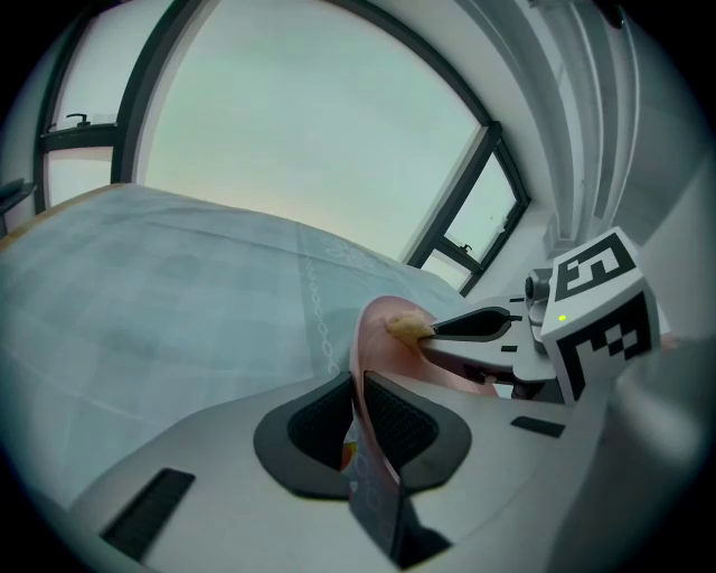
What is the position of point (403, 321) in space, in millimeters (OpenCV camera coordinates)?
(45, 35, 163)

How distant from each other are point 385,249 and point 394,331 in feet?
3.066

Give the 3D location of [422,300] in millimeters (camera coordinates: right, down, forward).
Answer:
(169, 36, 427)

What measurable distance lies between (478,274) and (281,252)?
70.29 inches

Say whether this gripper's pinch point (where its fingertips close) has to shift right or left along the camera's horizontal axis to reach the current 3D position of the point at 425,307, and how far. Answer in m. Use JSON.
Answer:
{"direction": "right", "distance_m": 0.160}

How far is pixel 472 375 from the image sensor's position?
12.3 centimetres

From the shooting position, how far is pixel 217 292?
0.516 ft

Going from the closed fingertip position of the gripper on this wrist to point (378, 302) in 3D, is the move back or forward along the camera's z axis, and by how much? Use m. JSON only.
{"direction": "forward", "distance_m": 0.060}

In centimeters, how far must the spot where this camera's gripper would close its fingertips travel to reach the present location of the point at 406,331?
6.6

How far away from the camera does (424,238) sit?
101.5 cm

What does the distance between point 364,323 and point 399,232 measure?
3.158ft

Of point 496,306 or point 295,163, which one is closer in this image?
point 496,306

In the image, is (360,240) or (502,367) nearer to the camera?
(502,367)

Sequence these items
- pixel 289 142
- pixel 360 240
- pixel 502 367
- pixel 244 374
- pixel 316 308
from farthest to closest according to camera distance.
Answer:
1. pixel 360 240
2. pixel 289 142
3. pixel 316 308
4. pixel 244 374
5. pixel 502 367

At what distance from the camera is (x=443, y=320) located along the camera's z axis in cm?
17.7

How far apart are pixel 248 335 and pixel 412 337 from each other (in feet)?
0.530

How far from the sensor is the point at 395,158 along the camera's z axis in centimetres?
72.0

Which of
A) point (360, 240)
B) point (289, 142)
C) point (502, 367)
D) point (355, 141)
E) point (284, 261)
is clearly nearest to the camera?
point (502, 367)

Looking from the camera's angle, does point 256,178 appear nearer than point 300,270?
No

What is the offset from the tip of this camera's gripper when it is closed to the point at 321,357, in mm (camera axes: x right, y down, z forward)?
(-45, 19, 53)

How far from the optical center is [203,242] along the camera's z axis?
203 millimetres

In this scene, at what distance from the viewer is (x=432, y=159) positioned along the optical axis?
0.768 m

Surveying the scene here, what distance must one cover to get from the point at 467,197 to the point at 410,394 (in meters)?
1.215

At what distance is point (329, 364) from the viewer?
0.160 metres

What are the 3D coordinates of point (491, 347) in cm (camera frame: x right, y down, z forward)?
(10.7, 4.9, 11.0)

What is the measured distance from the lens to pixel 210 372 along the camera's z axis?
0.100 metres

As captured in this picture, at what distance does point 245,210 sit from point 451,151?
110.4 cm
